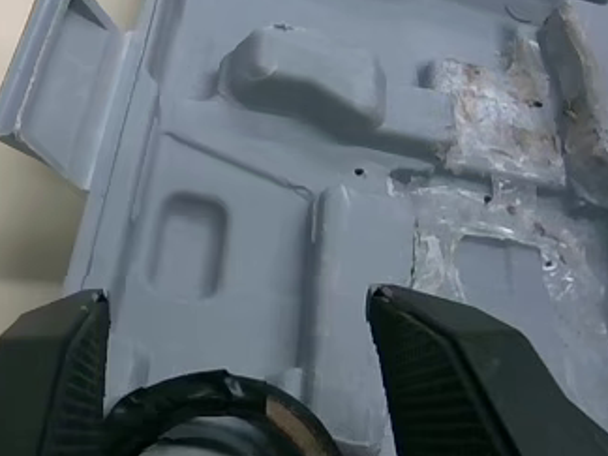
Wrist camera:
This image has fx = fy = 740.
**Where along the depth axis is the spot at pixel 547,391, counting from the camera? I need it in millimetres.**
71

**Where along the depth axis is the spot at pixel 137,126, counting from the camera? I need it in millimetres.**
141

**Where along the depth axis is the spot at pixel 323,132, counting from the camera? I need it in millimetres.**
164

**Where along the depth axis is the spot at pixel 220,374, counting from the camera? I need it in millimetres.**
123

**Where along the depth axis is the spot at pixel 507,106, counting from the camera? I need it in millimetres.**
185

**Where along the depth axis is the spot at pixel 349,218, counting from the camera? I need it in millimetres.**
145

